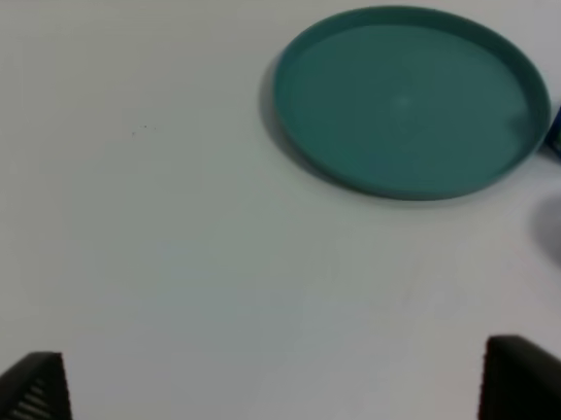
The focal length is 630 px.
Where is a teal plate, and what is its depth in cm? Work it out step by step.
Pixel: (413, 100)
Edges: (272, 103), (550, 103)
Apparent span = 550 − 272 = 278 px
True span ≈ 20.3 cm
Depth = focal length × true span ÷ apparent span = 630 × 20.3 ÷ 278 = 46.0 cm
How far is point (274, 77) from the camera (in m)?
0.482
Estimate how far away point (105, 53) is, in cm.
53.4
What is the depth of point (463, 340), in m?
0.352
